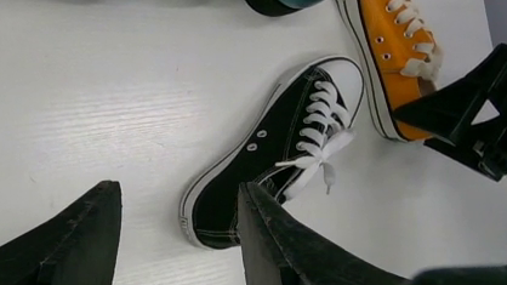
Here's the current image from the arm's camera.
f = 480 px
To crop the black sneaker @ (x=303, y=127) out of this picture while leaving the orange shoe @ (x=400, y=51) in, which edge, right or left, should the crop come from? Left
Seen by the camera, which item is not farther right, the black sneaker @ (x=303, y=127) or the orange shoe @ (x=400, y=51)? The black sneaker
